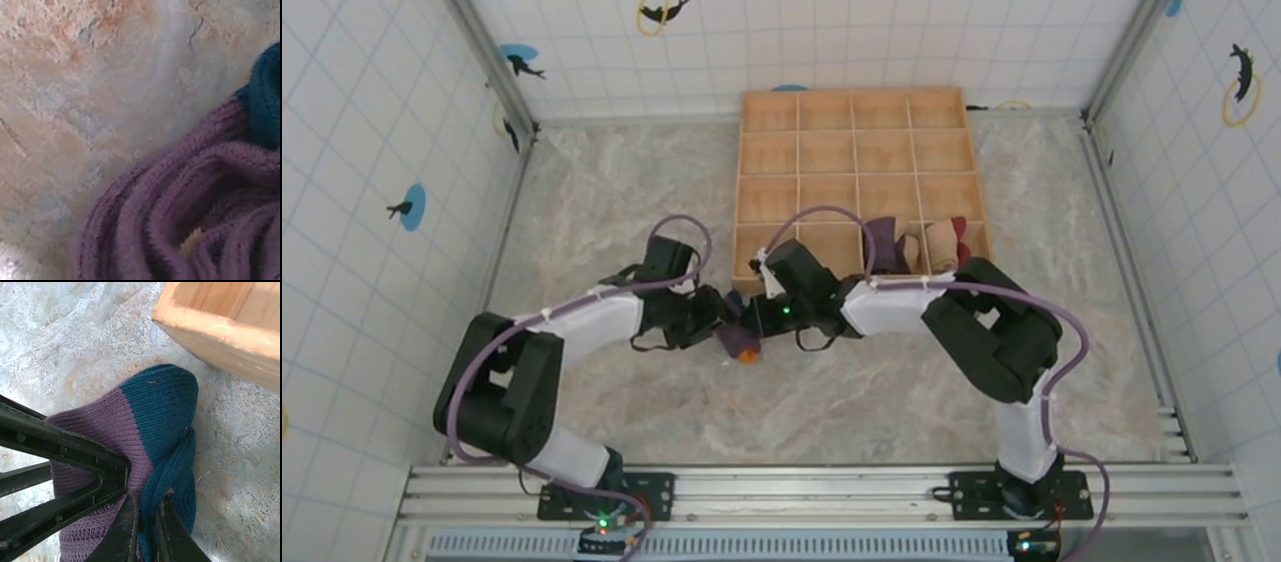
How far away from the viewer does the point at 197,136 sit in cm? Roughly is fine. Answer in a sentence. Seen from the camera, the point at 197,136 lies at a depth of 10 cm.
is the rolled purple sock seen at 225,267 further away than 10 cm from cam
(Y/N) N.
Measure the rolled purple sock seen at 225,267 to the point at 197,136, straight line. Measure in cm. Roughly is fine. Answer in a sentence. Taking depth into account, the rolled purple sock seen at 225,267 and the point at 197,136 are 3 cm apart.
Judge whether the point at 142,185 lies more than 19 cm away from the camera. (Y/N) N.
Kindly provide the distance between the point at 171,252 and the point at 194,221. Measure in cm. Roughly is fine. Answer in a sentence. Measured point to point, the point at 171,252 and the point at 194,221 are 1 cm apart.
